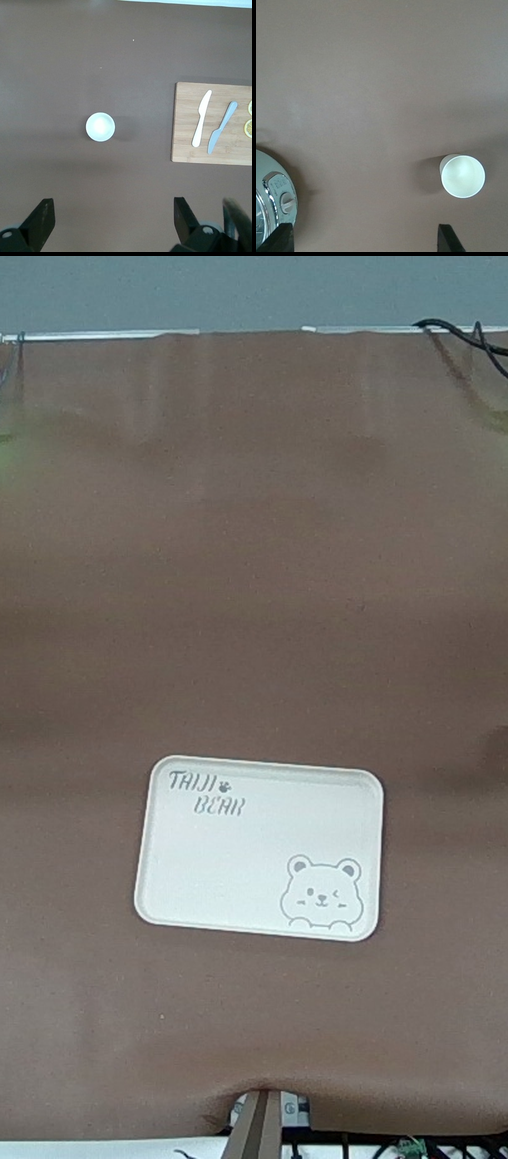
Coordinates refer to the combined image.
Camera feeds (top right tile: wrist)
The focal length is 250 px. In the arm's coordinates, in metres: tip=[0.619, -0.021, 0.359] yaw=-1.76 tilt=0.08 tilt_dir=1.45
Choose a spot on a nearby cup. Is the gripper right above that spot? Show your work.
Nearby cup: at (462, 176)
Spot straight below the gripper: (390, 157)
Error right in the picture ≈ 0.139 m
Error up in the picture ≈ -0.028 m
Picture right, in the arm's axes = (cos(yaw), sin(yaw)) = (cos(-1.76), sin(-1.76)) = (-0.188, -0.982)
Picture up, in the arm's axes = (-sin(yaw), cos(yaw)) = (0.982, -0.188)
Move = error right · picture right + error up · picture up = 0.139 · (-0.188, -0.982) + (-0.028) · (0.982, -0.188) = (-0.054, -0.131) m
New position = tip + move = (0.619, -0.021) + (-0.054, -0.131) = (0.565, -0.152) m
Length of the move = √((-0.054)² + (-0.131)²) = 0.142 m
Lined up (within 0.02 m)? 0.142 ≥ 0.02, so no
